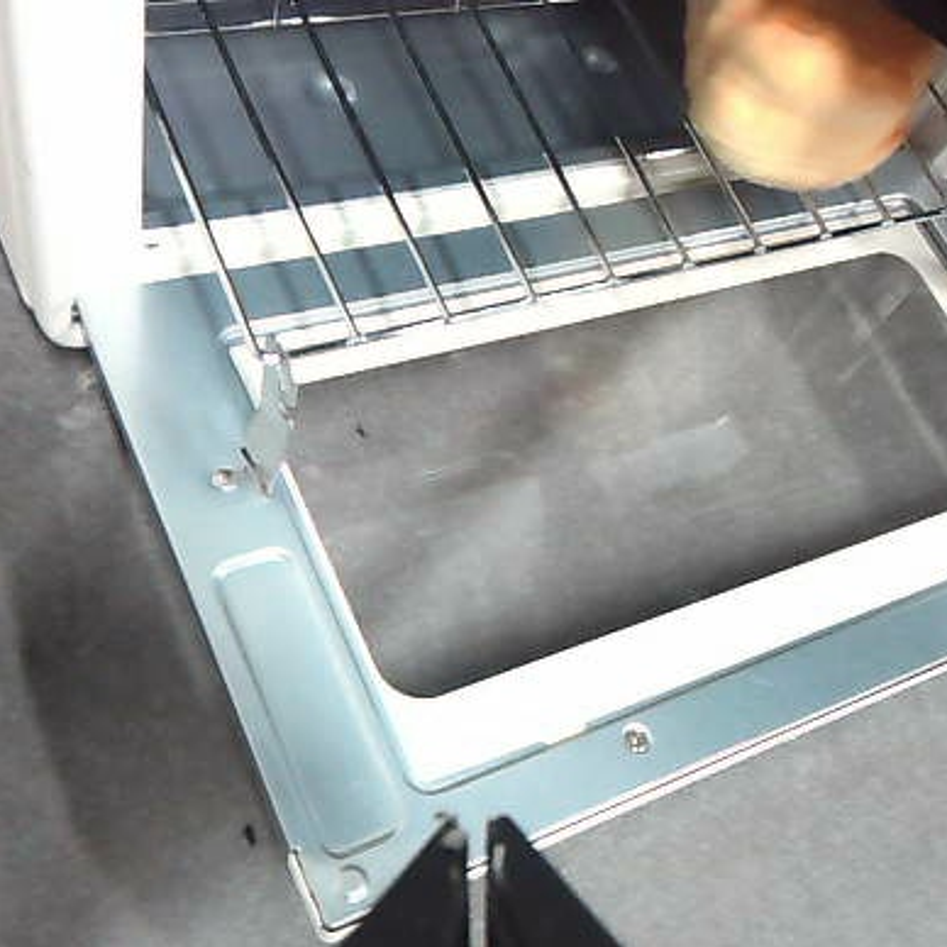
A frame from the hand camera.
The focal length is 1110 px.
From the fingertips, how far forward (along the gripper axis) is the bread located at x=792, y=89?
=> 20.8 cm
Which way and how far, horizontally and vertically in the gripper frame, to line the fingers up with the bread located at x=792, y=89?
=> right by 8.3 cm, then up by 9.2 cm
